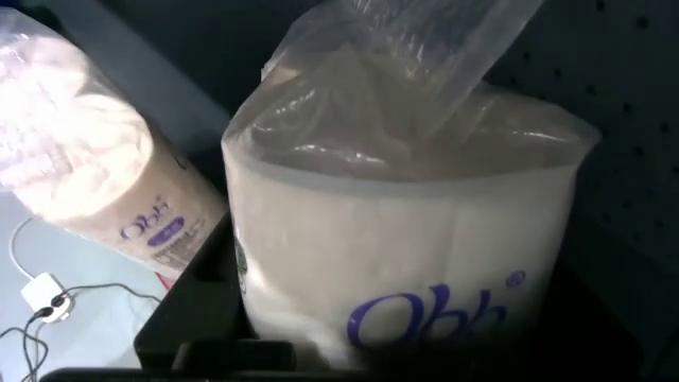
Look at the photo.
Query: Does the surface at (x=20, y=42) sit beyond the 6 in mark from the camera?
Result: Yes
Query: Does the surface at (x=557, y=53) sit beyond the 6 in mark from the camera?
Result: Yes
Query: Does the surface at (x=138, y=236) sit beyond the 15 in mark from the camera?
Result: No
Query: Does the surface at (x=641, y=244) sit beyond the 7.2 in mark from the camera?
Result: Yes
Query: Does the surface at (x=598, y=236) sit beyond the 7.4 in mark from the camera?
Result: Yes
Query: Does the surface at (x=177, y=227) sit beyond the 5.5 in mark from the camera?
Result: Yes
